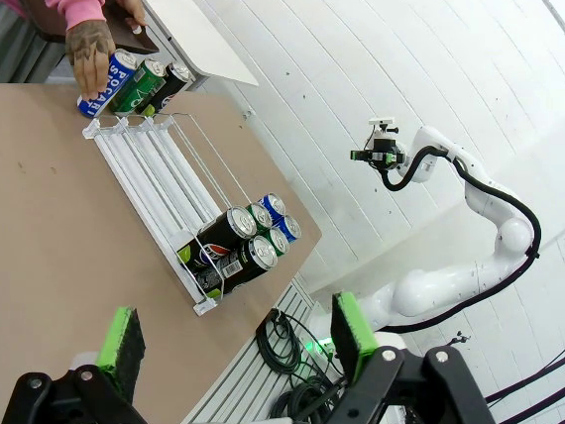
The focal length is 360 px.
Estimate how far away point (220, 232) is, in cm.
53.4
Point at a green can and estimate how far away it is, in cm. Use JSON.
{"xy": [147, 80], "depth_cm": 64.1}
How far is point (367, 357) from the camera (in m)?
0.11
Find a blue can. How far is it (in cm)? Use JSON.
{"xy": [273, 202], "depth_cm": 66.9}
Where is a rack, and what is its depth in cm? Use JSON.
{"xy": [156, 174], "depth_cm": 67.4}
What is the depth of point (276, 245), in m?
0.59
